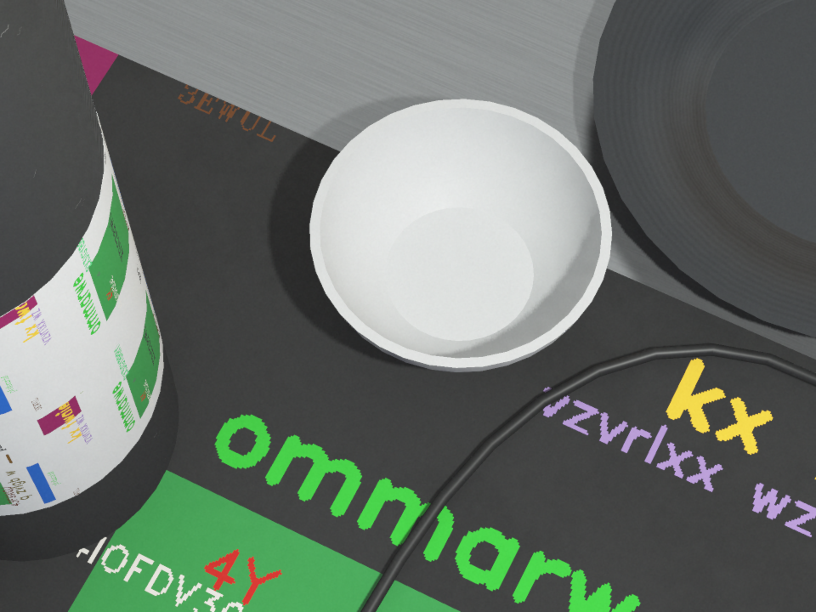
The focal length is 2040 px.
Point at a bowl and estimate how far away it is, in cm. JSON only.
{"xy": [461, 235], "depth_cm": 63.5}
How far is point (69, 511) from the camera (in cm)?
56.9
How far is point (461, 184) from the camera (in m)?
0.637
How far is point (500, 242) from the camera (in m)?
0.634
